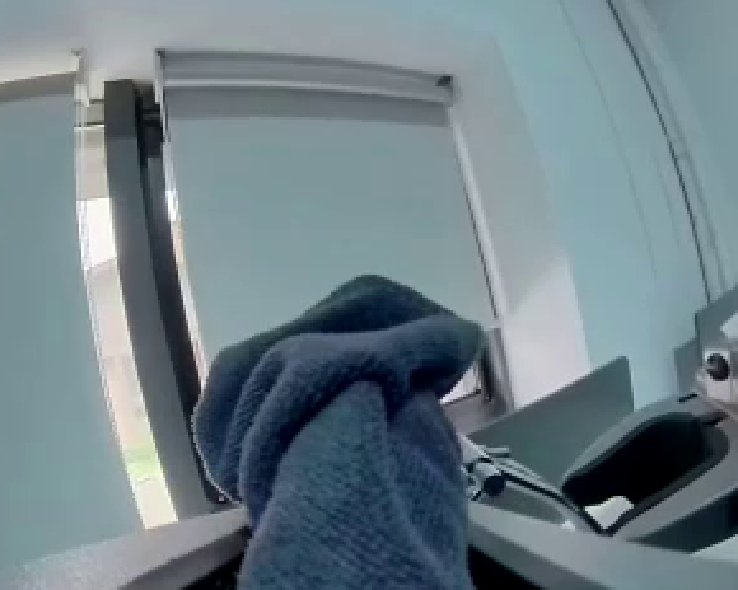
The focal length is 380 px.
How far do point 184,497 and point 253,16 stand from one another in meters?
0.889

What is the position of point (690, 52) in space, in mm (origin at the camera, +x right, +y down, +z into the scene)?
(1474, -1142, 1299)

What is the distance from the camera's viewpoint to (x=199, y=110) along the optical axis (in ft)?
2.273

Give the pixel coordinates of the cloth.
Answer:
(344, 560)

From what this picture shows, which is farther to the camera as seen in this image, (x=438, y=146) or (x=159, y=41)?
(x=438, y=146)

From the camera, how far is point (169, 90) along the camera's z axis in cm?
66.0

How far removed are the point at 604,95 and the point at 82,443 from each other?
1648 mm

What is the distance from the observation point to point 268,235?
2.371 ft

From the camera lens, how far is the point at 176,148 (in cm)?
66.9

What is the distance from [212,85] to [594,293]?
3.157ft

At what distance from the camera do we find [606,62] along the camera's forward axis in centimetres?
120.2

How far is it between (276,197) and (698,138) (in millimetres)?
1805

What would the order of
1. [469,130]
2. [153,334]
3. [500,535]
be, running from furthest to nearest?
[469,130]
[153,334]
[500,535]

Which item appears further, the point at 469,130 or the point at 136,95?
the point at 469,130

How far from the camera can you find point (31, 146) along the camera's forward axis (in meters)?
0.494

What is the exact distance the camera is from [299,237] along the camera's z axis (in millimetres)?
748

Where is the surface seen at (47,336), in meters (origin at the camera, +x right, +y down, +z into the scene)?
(-0.476, 0.057, 0.468)

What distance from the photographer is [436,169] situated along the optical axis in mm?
932
